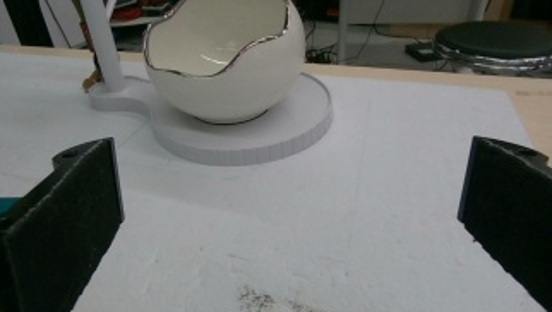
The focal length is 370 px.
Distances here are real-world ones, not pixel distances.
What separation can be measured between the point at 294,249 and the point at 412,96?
0.224 m

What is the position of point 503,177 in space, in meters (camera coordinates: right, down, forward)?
(0.046, 0.004, 0.080)

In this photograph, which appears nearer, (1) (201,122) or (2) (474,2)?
(1) (201,122)

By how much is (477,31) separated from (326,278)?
44.09 inches

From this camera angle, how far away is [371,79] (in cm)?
40.7

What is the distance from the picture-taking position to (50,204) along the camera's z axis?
0.064 meters

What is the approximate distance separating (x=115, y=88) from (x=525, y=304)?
0.368 m

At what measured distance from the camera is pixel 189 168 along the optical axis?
0.286 meters

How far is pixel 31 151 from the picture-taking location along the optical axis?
31.2 centimetres

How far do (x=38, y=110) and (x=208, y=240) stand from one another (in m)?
0.278

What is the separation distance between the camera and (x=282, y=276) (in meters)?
0.206

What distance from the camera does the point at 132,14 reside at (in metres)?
2.695

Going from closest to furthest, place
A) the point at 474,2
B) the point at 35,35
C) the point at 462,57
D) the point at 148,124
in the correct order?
the point at 148,124 → the point at 462,57 → the point at 35,35 → the point at 474,2

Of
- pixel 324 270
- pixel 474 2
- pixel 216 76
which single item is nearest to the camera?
pixel 324 270

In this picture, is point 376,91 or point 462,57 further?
point 462,57

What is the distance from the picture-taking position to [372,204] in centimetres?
24.9

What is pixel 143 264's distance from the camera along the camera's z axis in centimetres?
21.3

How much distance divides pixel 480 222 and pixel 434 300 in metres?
0.125

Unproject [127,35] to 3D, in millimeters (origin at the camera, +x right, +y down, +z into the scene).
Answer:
(-1122, -914, 2702)

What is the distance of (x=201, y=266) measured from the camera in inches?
8.33

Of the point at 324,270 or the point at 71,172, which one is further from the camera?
the point at 324,270

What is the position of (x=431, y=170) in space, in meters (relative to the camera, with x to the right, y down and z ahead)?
(0.111, 0.010, 0.278)
